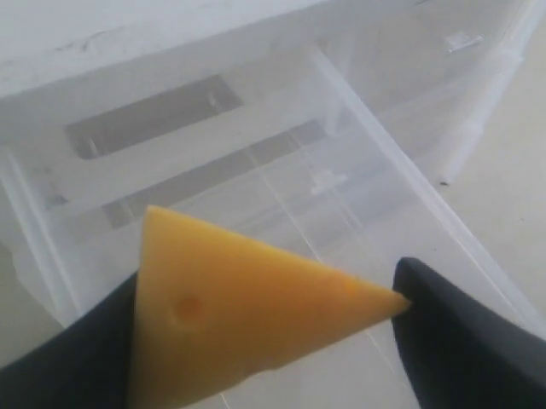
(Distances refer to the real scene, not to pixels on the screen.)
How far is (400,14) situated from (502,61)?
0.397ft

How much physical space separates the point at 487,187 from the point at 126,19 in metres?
0.365

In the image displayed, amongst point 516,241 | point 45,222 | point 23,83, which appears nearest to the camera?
point 23,83

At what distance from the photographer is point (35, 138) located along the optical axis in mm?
138

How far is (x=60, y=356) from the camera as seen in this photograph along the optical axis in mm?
75

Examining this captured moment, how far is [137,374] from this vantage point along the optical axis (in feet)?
0.305

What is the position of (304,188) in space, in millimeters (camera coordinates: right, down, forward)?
(24, 2, 295)

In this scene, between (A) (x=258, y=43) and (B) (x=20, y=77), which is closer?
(B) (x=20, y=77)

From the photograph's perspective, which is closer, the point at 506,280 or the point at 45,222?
the point at 45,222

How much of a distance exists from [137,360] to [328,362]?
239 millimetres

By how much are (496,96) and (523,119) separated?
0.173 m

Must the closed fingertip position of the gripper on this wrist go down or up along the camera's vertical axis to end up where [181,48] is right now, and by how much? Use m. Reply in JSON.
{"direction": "up", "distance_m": 0.078}

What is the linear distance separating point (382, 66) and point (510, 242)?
225mm

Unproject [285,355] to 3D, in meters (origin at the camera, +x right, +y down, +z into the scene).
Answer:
(0.003, 0.038, 0.094)

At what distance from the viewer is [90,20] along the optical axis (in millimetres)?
150

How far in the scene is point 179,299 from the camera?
89mm

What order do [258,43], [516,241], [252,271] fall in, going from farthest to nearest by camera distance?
[516,241] > [258,43] > [252,271]

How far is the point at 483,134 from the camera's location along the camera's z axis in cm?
44.5

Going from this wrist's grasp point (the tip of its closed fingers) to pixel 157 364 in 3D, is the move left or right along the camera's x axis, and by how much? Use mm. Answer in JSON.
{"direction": "left", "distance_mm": 26}

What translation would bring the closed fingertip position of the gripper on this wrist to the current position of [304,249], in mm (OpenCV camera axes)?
(26, 22, 234)

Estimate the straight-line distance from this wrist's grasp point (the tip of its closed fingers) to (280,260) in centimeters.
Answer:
3.1

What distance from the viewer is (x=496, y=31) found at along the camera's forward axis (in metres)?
0.267

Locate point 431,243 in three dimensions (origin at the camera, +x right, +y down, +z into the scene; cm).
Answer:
(13.7, 5.0, 36.2)

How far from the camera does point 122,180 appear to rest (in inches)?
7.84

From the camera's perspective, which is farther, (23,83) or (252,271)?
(23,83)

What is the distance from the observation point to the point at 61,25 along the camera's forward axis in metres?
0.147

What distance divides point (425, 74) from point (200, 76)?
0.166m
